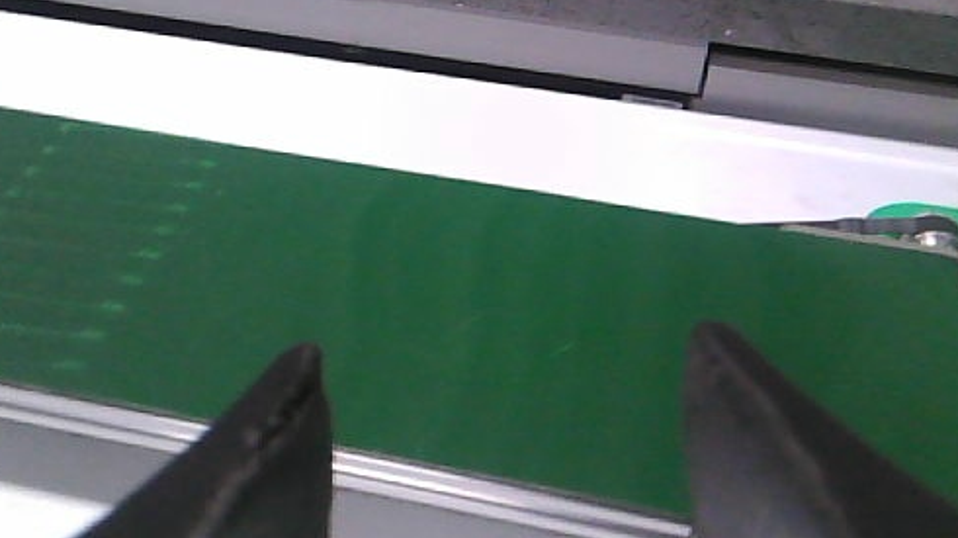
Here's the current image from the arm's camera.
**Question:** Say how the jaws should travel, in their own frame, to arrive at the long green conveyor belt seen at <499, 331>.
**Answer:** left 0.3 cm, down 13.0 cm, forward 22.9 cm

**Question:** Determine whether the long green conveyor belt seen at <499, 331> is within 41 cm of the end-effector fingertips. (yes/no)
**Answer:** yes

